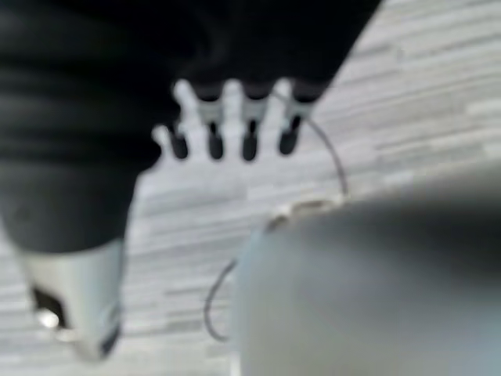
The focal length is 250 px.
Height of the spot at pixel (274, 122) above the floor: 0.0 cm.
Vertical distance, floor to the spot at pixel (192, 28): 51.5 cm.
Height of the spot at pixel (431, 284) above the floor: 45.3 cm.
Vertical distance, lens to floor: 55.7 cm.
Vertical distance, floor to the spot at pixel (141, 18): 52.3 cm.
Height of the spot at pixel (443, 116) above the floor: 0.0 cm.
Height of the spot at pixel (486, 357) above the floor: 46.5 cm.
